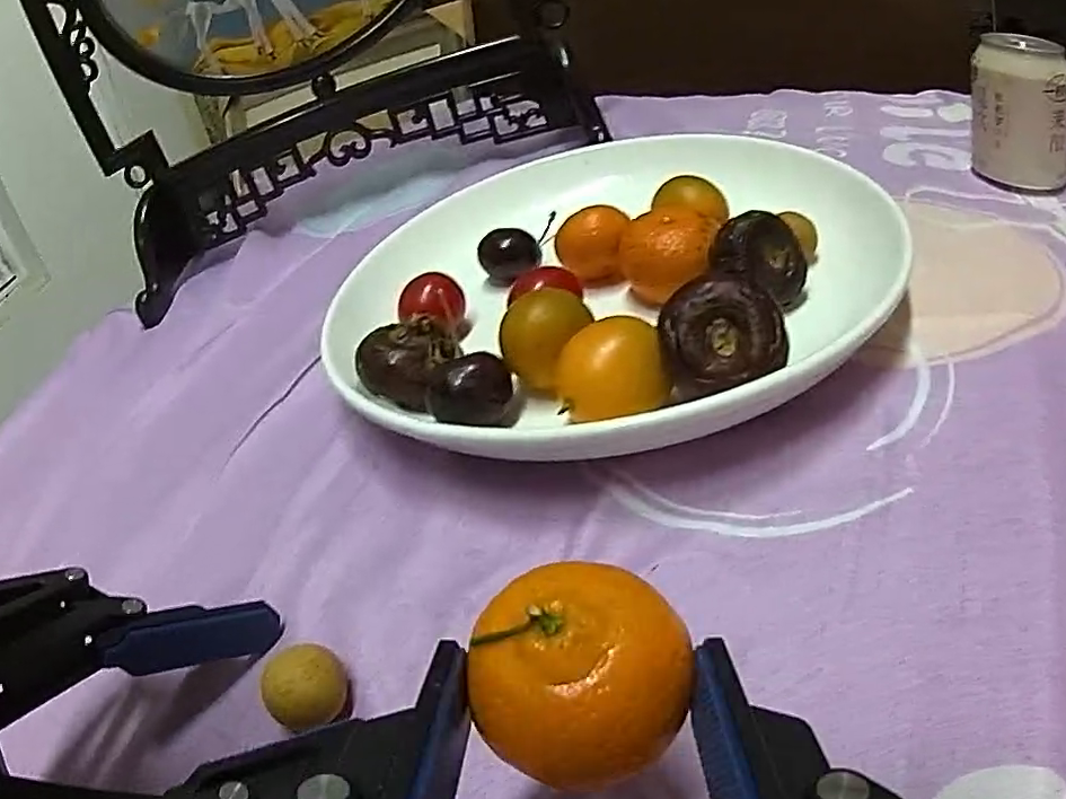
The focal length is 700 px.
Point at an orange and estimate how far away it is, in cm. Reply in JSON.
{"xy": [580, 676], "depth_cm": 10.3}
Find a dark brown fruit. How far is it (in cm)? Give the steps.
Position in the image: (723, 335)
Endpoints: (663, 351), (779, 309)
Span in pixels = √((779 - 663)² + (351 - 309)²) = 123 px
Actual span ≈ 3.9 cm
Depth = focal length · actual span / span in pixels = 700 · 3.9 / 123 = 22.2 cm
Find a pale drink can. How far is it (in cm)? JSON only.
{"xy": [1019, 76], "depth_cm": 27.8}
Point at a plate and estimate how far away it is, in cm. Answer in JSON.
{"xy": [455, 234], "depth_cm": 35.7}
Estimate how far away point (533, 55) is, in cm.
43.9
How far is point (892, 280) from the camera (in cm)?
22.1
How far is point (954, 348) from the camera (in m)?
0.238
